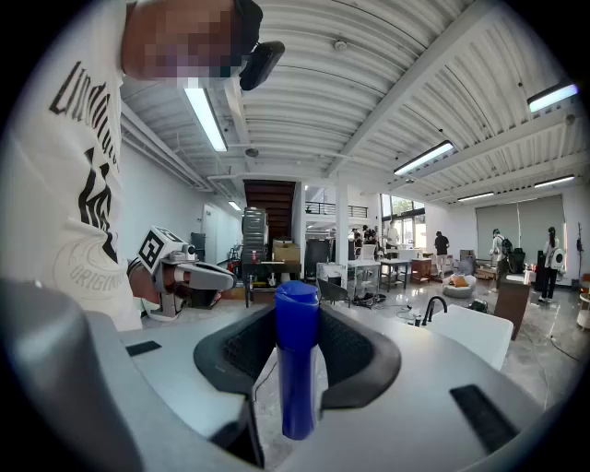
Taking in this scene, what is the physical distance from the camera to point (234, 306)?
7.663 feet

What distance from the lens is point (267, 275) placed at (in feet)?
9.213

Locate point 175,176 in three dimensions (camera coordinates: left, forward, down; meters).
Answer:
(2.579, 2.254, -1.255)

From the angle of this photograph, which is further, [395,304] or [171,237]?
[395,304]

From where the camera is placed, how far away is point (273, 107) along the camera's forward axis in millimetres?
1401

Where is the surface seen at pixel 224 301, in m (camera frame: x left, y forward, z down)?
(1.484, 2.481, 1.338)

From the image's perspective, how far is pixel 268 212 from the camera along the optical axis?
13.440ft

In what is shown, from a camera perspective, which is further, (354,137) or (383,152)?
(383,152)

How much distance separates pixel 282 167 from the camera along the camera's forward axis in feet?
9.408

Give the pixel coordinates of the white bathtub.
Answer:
[470,333]

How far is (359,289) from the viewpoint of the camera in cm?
313.5

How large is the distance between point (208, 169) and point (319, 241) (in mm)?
3107

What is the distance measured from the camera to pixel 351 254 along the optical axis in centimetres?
338.1

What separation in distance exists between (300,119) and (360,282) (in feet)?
11.527

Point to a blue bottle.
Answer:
[297, 360]

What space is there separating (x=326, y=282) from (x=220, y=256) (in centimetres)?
444.3

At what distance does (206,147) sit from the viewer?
79.44 inches

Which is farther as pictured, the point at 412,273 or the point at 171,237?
the point at 412,273

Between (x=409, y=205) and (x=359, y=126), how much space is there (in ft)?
17.218
